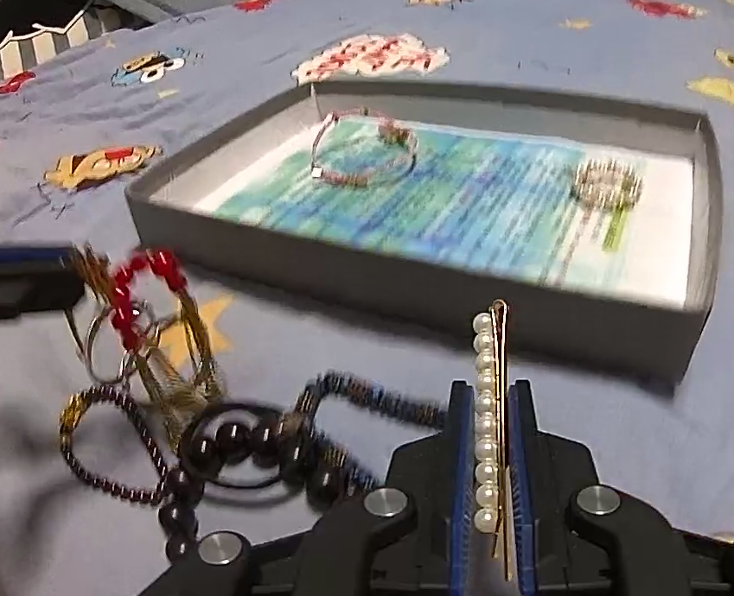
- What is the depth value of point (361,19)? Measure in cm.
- It's roughly 66.0cm from the lens.
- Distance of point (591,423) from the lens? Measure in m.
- Around 0.162m.
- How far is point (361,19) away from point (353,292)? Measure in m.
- I get 0.580m.
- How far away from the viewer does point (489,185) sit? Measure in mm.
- It's roughly 289mm from the lens.
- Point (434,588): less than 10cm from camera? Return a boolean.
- true
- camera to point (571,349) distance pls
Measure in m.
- 0.178m.
